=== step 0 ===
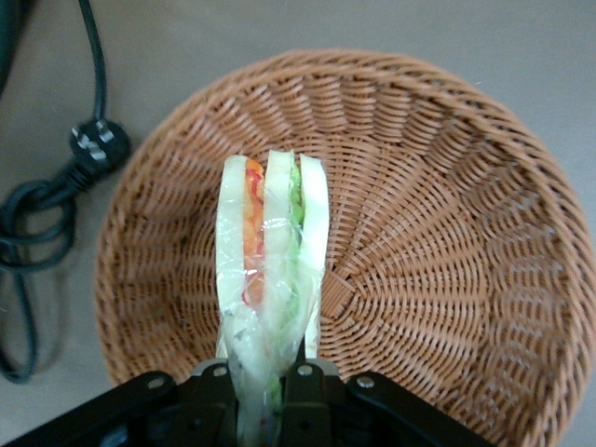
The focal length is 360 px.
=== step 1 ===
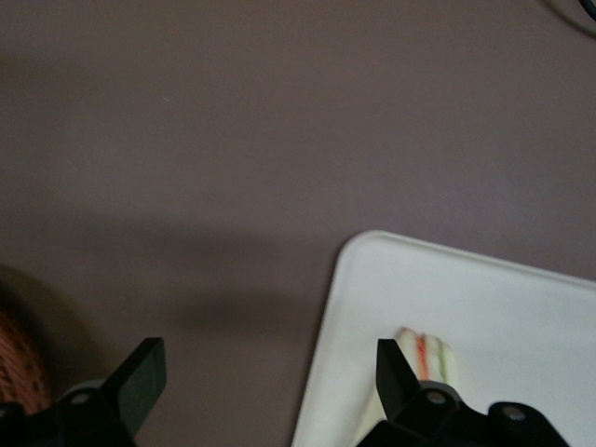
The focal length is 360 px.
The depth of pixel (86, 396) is 0.105 meters.
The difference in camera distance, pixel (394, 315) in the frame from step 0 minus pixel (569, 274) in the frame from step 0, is 0.056 meters.
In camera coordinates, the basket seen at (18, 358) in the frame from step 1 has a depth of 0.277 meters.
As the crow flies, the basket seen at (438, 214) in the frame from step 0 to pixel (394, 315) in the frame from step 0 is 0.073 meters.
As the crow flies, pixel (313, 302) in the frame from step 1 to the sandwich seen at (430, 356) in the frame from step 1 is 0.113 meters.
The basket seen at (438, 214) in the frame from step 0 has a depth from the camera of 0.236 meters.
